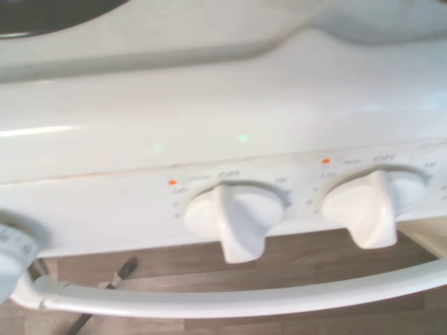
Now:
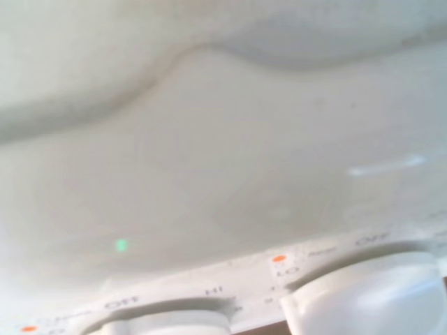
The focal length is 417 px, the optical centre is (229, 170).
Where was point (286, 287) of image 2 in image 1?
[323, 189]
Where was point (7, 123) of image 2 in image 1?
[194, 56]
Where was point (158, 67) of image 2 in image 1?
[278, 35]
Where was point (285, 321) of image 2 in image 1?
[315, 226]
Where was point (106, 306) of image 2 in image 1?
[219, 175]
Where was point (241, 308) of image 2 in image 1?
[291, 202]
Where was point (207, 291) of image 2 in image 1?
[276, 179]
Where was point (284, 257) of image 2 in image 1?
[329, 160]
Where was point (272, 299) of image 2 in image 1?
[312, 200]
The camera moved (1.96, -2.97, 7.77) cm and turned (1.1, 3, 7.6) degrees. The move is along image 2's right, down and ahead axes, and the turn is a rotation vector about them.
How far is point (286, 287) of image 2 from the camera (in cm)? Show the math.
In image 1: (323, 189)
Lens distortion: small
Corrected for the turn = (323, 189) rotated by (-1.1, -3, -7.6) degrees = (303, 186)
Disparity in y = 186 − 287 = -101 px
Pixels from centre = 186 − 170 = 16 px
Depth = (focal length × move down − pixels from centre × move ahead) ÷ disparity = (417 × (-2.97) − 16 × 7.77) ÷ (-101) = (-1238.49 − 124.32) ÷ (-101) = -1362.81 ÷ (-101) = 13.5 cm
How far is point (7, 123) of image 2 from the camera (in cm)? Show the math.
In image 1: (194, 56)
Lens distortion: small
Corrected for the turn = (194, 56) rotated by (-1.1, -3, -7.6) degrees = (158, 71)
Disparity in x = 158 − 7 = 151 px
Pixels from centre = 158 − 229 = -71 px
Depth = (focal length × move right − pixels from centre × move ahead) ÷ disparity = (417 × 1.96 − (-71) × 7.77) ÷ 151 = (817.32 − (-551.67)) ÷ 151 = 1368.99 ÷ 151 = 9.1 cm
